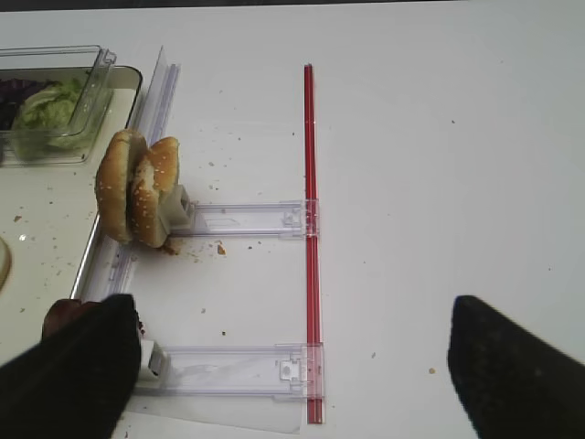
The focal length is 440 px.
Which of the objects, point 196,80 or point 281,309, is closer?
point 281,309

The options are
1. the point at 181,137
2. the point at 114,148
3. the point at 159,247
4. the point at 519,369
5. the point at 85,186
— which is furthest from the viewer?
the point at 181,137

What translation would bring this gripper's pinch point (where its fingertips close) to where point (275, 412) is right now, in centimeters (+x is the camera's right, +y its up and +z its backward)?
(-1.3, -11.1, -19.3)

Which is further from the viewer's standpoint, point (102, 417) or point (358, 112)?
point (358, 112)

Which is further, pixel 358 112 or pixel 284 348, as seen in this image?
pixel 358 112

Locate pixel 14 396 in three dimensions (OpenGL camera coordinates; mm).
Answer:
(-45, -31, -72)

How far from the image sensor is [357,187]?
430mm

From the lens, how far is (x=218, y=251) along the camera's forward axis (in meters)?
0.391

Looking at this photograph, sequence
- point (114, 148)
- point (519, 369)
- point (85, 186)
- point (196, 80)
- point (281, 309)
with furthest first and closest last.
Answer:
point (196, 80) → point (85, 186) → point (281, 309) → point (114, 148) → point (519, 369)

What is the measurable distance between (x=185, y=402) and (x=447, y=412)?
0.601 feet

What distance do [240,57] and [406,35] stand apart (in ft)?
0.701

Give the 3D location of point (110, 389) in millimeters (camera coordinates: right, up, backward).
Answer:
(-42, -42, -103)

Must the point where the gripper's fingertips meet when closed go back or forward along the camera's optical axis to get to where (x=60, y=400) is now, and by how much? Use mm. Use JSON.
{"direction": "back", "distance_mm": 36}

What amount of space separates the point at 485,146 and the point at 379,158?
0.110 m

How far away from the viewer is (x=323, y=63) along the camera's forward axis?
0.545m

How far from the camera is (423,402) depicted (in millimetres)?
315

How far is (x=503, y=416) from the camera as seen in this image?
0.093m

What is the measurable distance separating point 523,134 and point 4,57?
0.571 meters

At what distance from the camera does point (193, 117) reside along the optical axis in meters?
0.493

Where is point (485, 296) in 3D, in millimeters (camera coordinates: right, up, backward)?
(153, -73, -361)

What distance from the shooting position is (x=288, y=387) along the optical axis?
0.322m

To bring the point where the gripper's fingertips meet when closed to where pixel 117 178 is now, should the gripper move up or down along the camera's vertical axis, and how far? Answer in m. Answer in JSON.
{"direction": "up", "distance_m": 0.052}

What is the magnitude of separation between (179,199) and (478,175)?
28.3 cm

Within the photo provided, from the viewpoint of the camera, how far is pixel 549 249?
38.5cm

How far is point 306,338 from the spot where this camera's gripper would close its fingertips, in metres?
0.234

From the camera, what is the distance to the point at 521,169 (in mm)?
438

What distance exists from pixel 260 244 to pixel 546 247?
0.247 meters
